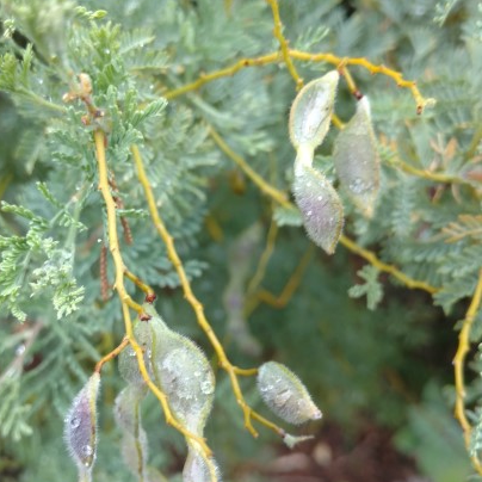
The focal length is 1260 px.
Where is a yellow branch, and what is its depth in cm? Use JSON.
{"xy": [119, 284], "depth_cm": 32.6}
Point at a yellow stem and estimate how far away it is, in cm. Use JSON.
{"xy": [190, 292], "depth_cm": 36.6}
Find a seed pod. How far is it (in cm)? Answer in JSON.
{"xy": [85, 462], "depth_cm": 33.5}
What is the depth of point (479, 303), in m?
0.406
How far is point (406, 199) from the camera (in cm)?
43.3
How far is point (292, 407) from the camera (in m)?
0.359
